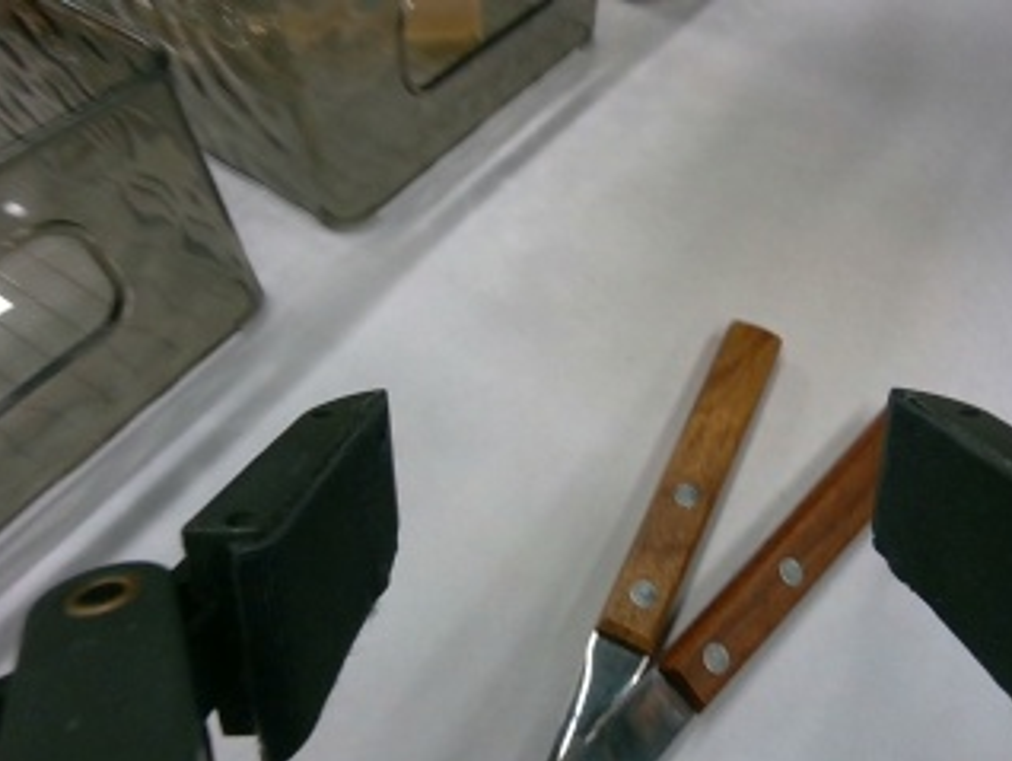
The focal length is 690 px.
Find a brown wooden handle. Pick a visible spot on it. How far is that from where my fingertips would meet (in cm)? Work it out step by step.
Where the fingertips would meet: at (641, 428), depth ≈ 11.4 cm
Brown wooden handle: at (644, 590), depth ≈ 15.2 cm
Forward = object depth − fingertip depth = 15.2 − 11.4 = 3.8 cm
Right of the fingertips ≈ 0.4 cm
Down from the fingertips ≈ 3.8 cm
Total distance = √(forward² + right² + down²) = √(3.8² + 0.4² + 3.8²) = 5.4 cm
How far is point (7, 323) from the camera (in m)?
0.134
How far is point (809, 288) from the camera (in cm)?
22.1
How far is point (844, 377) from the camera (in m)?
0.202
